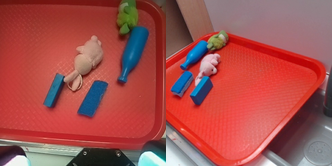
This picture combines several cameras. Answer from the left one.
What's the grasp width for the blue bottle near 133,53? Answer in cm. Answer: 3.2 centimeters or so.
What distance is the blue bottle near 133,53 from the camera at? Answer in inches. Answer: Maybe 10.4 inches.
